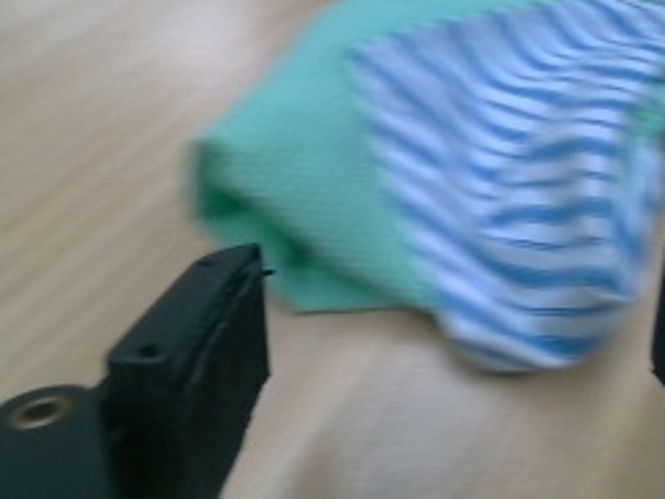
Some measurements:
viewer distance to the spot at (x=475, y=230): 14.6 centimetres.
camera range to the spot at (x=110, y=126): 20.4 centimetres.
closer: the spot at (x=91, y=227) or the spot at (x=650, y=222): The spot at (x=650, y=222).
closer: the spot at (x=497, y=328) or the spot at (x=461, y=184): The spot at (x=497, y=328).
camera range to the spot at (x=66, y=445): 6.4 centimetres.
